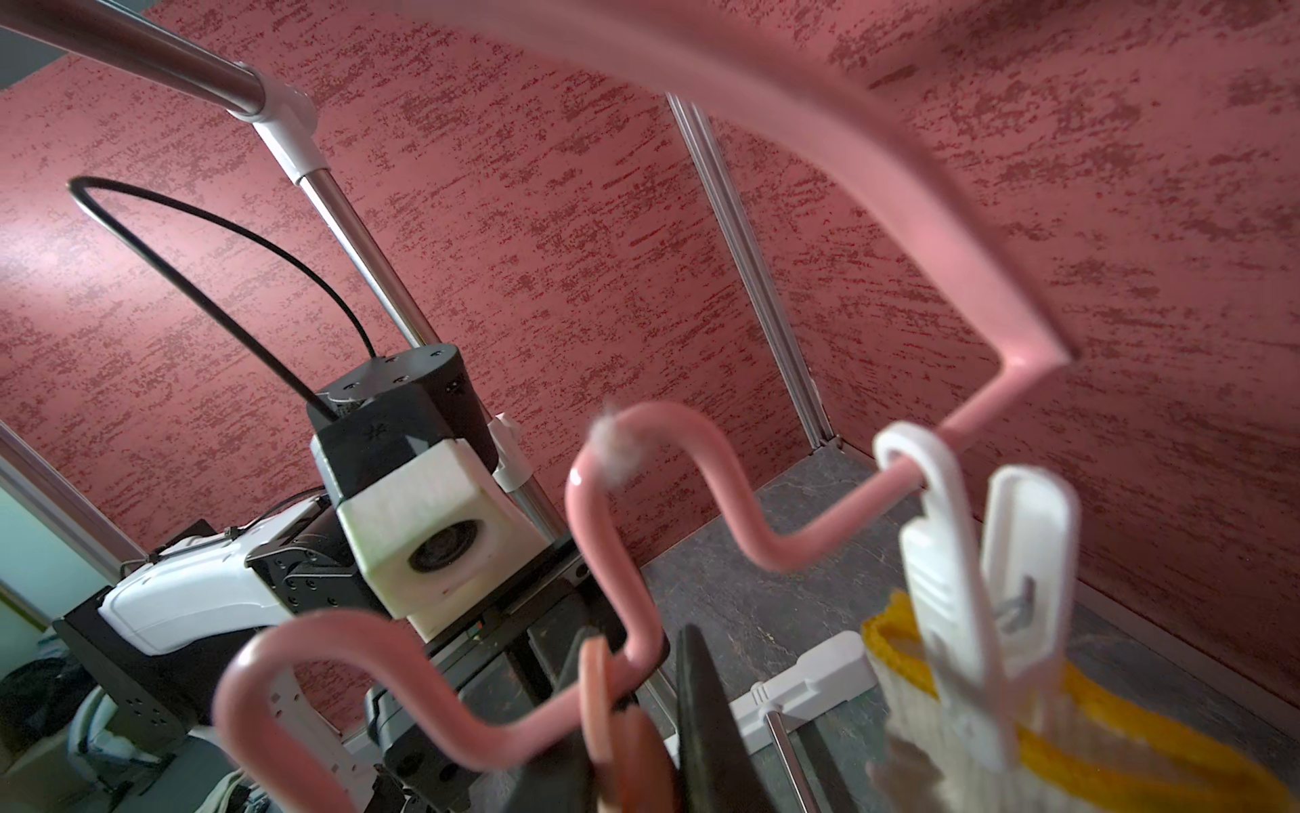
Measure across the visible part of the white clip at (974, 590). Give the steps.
Real size ≈ 2.8 cm
Edge pixels: (913, 606), (1075, 565)
Apparent size = sqrt((1075 - 913)^2 + (606 - 565)^2) = 167 px
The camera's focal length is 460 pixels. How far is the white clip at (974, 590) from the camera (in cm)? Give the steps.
Depth = focal length * real size / apparent size = 460 * 2.8 / 167 = 7.7 cm
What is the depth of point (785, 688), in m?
0.462
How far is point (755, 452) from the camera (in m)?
0.864
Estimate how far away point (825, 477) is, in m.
0.747
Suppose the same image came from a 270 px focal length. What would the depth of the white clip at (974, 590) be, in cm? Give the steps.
Depth = focal length * real size / apparent size = 270 * 2.8 / 167 = 4.5 cm
